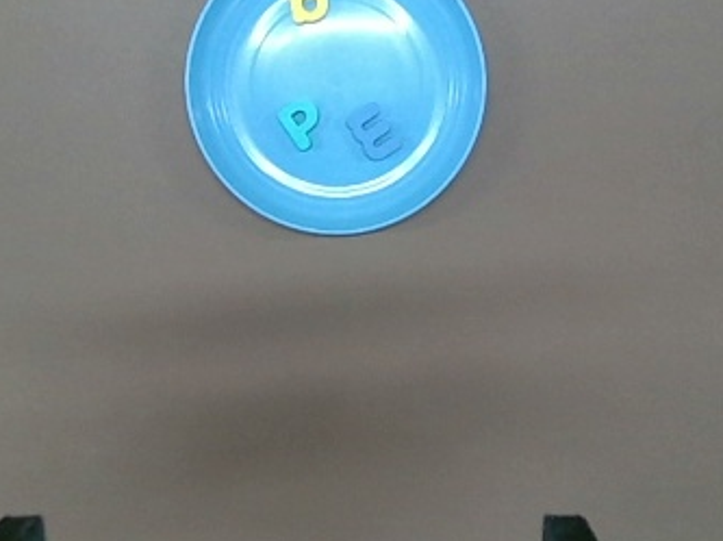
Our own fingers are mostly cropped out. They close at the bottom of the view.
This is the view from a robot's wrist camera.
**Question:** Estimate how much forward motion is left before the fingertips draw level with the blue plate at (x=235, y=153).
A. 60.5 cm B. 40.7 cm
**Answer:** B

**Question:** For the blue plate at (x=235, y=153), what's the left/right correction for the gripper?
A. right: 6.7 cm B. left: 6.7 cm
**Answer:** B

